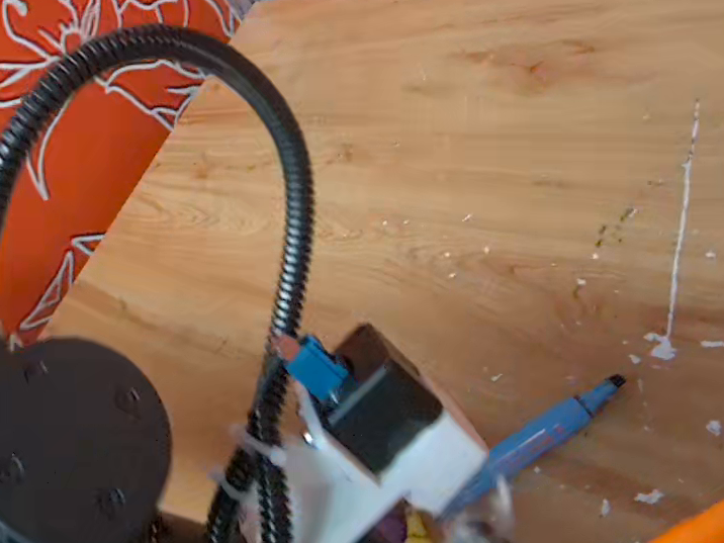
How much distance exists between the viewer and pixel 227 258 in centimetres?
65.2

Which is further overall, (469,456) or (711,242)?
(711,242)

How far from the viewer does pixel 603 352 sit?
0.465 metres

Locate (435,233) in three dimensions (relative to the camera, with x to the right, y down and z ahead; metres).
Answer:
(0.047, -0.029, 0.562)

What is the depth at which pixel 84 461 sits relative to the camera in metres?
0.173

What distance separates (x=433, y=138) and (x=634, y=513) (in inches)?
11.91

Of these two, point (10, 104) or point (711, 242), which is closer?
point (711, 242)

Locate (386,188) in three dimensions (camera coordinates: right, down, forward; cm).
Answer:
(1.5, -6.7, 61.0)

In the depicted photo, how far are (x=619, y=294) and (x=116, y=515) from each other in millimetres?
370

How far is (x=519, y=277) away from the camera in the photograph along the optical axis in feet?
1.679

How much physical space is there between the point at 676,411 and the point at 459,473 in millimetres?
220

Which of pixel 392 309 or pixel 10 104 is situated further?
pixel 10 104

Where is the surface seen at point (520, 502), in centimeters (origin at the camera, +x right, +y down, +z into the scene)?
(7.4, 11.3, 43.9)

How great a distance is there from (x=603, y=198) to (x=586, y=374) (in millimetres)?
118

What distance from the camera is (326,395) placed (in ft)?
0.784

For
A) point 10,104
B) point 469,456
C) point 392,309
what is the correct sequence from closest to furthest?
point 469,456
point 392,309
point 10,104

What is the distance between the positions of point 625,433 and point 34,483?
1.125 ft

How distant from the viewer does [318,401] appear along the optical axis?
240 mm

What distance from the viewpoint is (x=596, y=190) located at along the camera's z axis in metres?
0.525

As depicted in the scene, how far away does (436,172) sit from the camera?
1.961 feet

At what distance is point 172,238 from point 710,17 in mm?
470

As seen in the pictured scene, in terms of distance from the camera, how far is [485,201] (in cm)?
55.9

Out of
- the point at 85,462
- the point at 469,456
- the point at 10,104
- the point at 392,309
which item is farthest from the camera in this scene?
the point at 10,104
